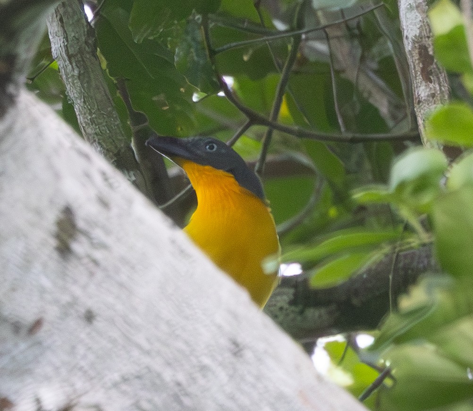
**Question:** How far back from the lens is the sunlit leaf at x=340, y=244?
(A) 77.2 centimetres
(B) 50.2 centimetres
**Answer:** B

